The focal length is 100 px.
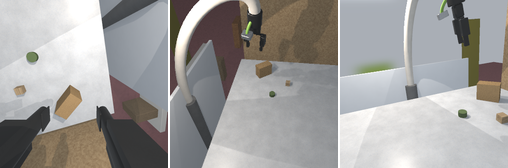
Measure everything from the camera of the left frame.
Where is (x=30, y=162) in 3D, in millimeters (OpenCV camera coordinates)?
(-292, 424, 516)

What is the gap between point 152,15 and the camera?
412 mm

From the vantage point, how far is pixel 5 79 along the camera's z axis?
1.238 ft

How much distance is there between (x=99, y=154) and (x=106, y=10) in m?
0.990

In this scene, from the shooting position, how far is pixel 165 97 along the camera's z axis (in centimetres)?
46.0

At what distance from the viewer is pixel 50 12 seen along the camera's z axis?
32.6 cm

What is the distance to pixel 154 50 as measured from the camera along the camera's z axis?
0.450 meters

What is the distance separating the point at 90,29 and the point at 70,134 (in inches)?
23.76

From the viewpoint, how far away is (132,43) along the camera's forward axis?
1.912 feet

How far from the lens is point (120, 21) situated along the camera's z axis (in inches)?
25.31

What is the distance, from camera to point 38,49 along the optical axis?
14.14 inches

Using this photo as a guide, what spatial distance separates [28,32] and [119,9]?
50.3 centimetres

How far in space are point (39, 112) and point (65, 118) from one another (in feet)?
0.926

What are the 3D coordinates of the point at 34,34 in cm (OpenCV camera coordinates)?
(-17.6, -17.5, 34.1)

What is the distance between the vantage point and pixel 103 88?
459mm

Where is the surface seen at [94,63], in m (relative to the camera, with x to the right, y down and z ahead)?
(0.043, -0.086, 0.411)
